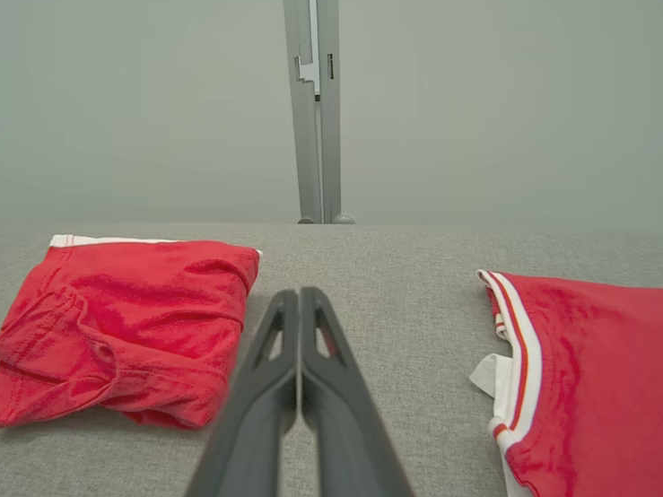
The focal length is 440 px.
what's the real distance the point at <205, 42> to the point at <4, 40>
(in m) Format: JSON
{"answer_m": 0.369}
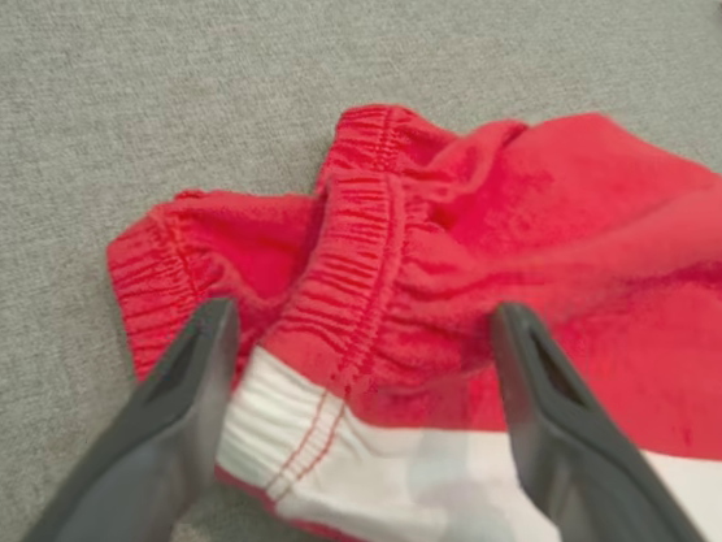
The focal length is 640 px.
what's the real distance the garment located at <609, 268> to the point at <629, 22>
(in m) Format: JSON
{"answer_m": 0.239}
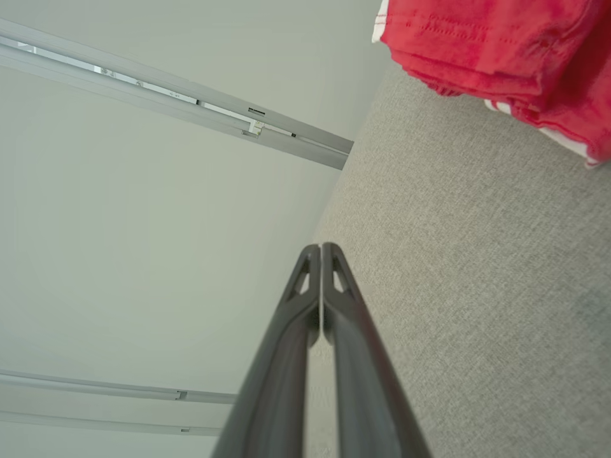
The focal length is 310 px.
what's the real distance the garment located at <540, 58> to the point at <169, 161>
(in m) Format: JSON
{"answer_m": 0.719}
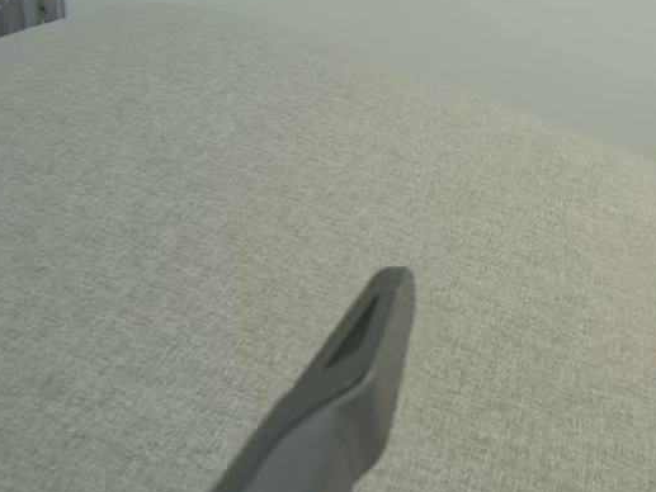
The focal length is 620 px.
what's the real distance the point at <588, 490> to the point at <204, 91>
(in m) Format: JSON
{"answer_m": 0.291}
